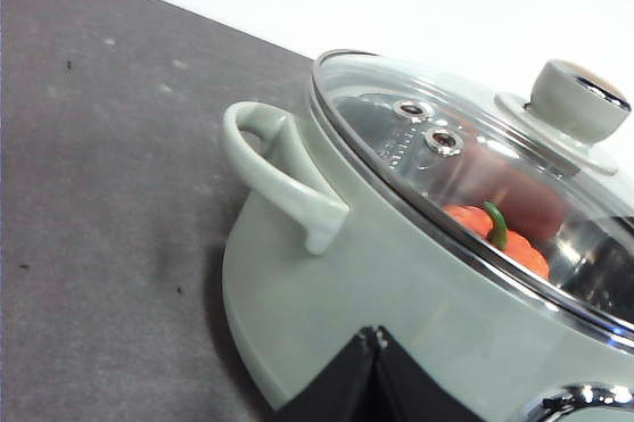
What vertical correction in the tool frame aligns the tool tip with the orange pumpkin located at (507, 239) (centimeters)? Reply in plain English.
In the gripper's frame, the vertical correction needed to align with the orange pumpkin located at (507, 239) is 3.0 centimeters down.
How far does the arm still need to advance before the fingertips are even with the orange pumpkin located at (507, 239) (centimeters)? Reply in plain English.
To be level with the orange pumpkin located at (507, 239), the gripper must still advance 15.8 centimeters.
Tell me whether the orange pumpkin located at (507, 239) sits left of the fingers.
No.
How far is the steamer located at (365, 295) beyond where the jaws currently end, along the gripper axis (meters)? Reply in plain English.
Looking down the gripper's axis, the fingertips are behind the steamer located at (365, 295) by 0.057 meters.
